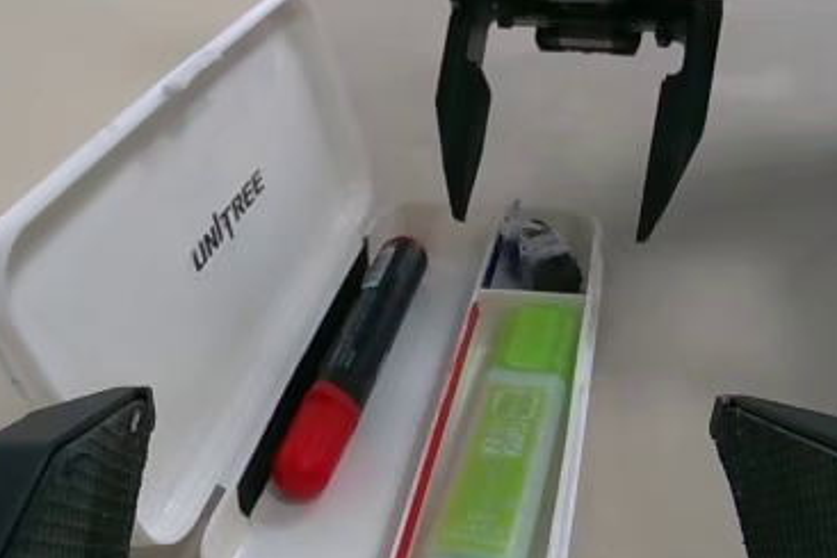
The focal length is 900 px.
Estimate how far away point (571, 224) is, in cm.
34.0
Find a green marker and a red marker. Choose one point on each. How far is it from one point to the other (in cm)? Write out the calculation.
Green marker: at (498, 456), depth ≈ 25.3 cm
Red marker: at (352, 367), depth ≈ 28.0 cm
Offset in the image plane ≈ 4.8 cm
Depth offset = 28.0 - 25.3 = 2.7 cm
Distance = √(offset in the image plane² + depth offset²) = √(4.8² + 2.7²) = 5.5 cm
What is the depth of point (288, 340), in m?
0.293
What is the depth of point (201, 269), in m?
0.254
